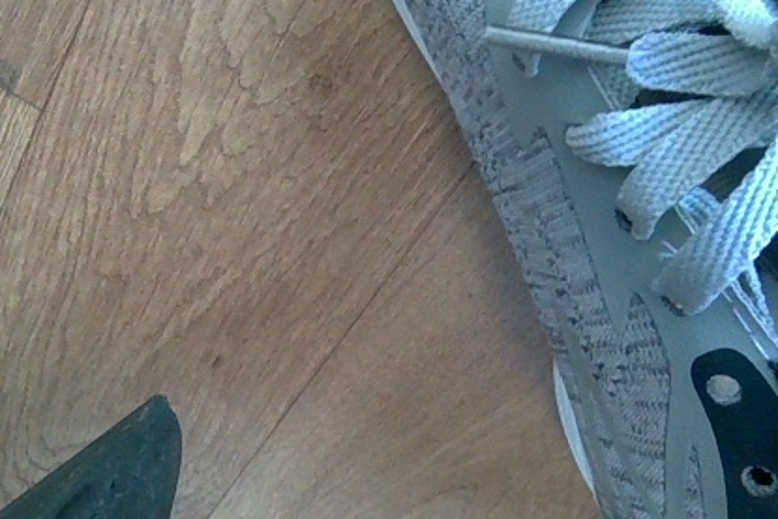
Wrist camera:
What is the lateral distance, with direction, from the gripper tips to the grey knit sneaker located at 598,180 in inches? Right: 0.7 inches
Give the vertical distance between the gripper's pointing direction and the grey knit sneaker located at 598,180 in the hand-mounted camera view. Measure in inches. Up: 1.1 inches
